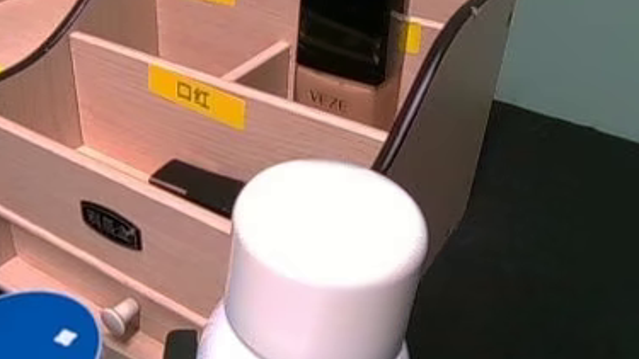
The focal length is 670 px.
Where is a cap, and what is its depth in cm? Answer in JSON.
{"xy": [328, 235], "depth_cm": 11.3}
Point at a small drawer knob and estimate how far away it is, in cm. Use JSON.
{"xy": [118, 319], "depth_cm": 26.4}
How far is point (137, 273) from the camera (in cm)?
25.2
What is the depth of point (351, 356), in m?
0.112
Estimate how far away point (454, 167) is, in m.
0.303
